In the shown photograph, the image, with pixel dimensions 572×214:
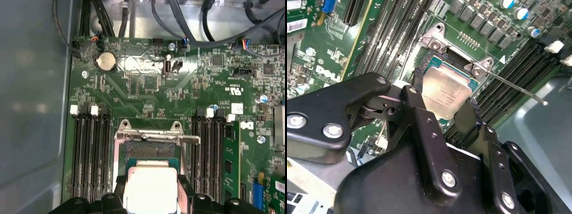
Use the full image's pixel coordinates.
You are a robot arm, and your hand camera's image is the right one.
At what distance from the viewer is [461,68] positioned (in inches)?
6.61

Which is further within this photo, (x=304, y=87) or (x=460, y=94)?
(x=304, y=87)

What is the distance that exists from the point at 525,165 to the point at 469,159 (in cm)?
3.8

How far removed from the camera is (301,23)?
0.12 m

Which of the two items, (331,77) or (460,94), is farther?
(331,77)

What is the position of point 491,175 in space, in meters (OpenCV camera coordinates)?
(0.027, 0.030, 0.076)

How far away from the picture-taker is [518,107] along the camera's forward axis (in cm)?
19.3

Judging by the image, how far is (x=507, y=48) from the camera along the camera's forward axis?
0.16 meters

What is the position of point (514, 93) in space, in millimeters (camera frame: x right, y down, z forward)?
(88, -13, 181)

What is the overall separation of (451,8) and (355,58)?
89mm

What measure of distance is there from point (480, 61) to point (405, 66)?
0.07m

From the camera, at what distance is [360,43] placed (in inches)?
5.46

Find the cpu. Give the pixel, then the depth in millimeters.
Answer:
(446, 90), 144 millimeters

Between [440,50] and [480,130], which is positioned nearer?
[480,130]

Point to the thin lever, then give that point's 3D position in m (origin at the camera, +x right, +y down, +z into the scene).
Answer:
(519, 88), at (0.085, -0.017, 0.165)

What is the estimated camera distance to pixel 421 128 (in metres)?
0.08

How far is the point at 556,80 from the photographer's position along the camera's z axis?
17.1 cm

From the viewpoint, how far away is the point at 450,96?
148mm

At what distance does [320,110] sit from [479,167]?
74 mm
